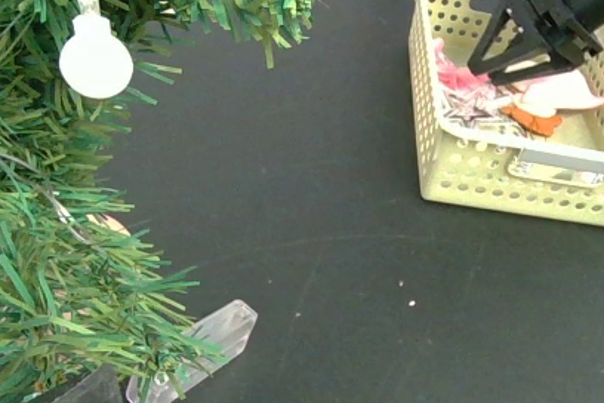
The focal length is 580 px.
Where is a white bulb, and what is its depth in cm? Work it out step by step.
Location: (95, 58)
Opposite edges: (64, 77), (119, 40)
Size in pixels = √((119 - 64)² + (77 - 40)²) = 66 px
Physical size ≈ 1.5 cm
Distance = focal length · physical size / size in pixels = 580 · 1.5 / 66 = 13.2 cm
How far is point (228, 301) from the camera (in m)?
0.37
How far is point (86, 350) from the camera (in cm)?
14.2
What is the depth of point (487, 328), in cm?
40.1
